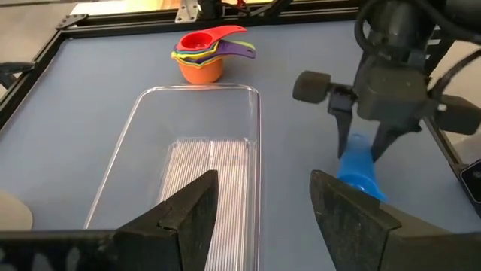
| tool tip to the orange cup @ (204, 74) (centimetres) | 35.0 |
